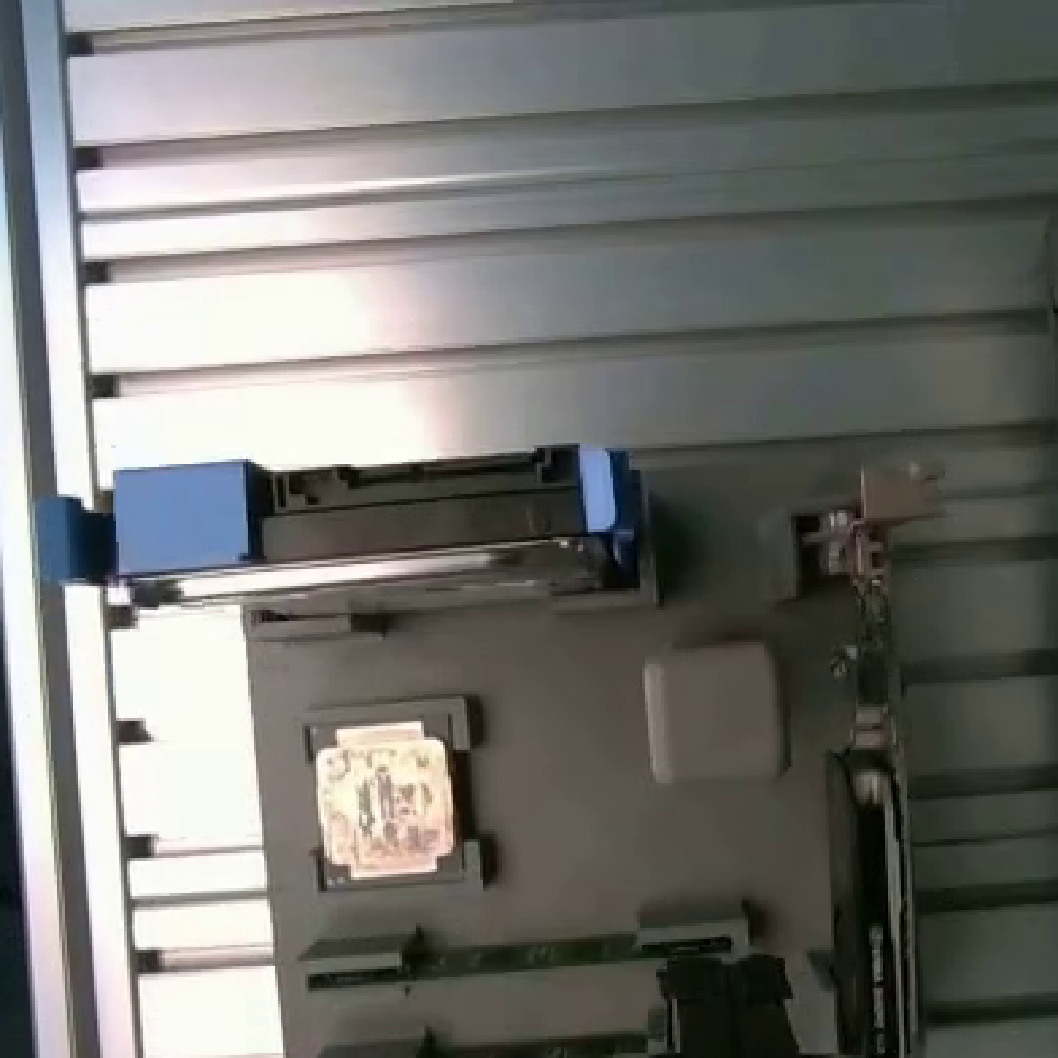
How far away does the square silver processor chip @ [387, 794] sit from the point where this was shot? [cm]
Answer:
about 34.6 centimeters
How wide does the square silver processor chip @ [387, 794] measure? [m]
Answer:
about 0.043 meters
